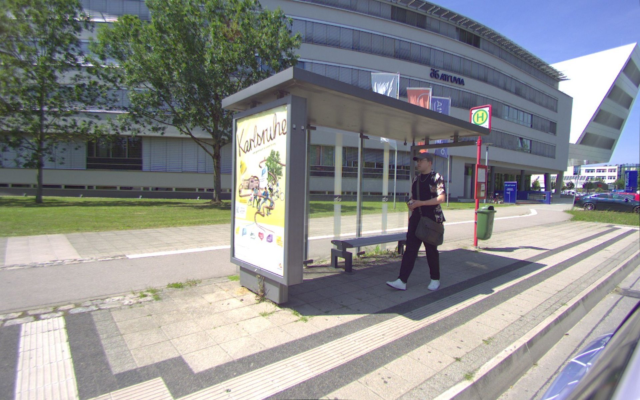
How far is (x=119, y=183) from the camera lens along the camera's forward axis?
25815 mm

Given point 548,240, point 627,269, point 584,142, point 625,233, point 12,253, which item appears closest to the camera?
point 12,253

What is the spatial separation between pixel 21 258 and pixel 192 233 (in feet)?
10.8

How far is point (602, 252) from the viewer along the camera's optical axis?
23.9ft

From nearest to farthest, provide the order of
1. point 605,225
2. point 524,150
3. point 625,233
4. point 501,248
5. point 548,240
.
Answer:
point 501,248 → point 548,240 → point 625,233 → point 605,225 → point 524,150

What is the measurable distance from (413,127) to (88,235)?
6.99m

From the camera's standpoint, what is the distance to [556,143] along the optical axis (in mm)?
47917

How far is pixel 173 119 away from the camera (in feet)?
47.3

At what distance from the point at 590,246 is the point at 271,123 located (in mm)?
8474

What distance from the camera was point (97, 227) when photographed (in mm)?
8132

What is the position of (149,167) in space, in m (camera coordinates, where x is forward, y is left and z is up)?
(26.06, 13.11, 2.14)

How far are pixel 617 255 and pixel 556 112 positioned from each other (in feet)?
167

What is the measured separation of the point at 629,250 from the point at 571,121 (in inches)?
2204

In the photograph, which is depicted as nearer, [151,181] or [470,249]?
[470,249]

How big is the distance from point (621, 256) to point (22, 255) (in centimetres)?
1127

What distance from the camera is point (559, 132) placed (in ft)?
159

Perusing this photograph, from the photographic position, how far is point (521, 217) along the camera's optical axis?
15217 millimetres

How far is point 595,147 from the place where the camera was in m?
61.1

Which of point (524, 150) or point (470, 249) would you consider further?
point (524, 150)

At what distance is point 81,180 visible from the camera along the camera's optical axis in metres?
25.7

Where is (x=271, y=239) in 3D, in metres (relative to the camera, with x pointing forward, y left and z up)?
(7.43, 0.99, -0.94)

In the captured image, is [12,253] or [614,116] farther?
[614,116]

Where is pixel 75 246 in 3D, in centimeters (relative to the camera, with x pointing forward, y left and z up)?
(607, 440, -88)
